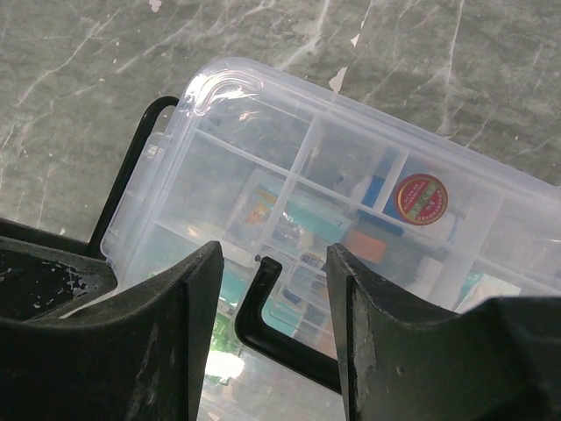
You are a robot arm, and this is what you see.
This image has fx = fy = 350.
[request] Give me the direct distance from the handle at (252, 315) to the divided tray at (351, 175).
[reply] approx. 3.1 inches
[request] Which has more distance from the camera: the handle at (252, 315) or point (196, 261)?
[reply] the handle at (252, 315)
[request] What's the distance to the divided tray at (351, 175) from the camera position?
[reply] approx. 6.2 inches
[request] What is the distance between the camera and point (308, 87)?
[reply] approx. 6.2 inches
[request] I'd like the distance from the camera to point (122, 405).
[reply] approx. 2.8 inches
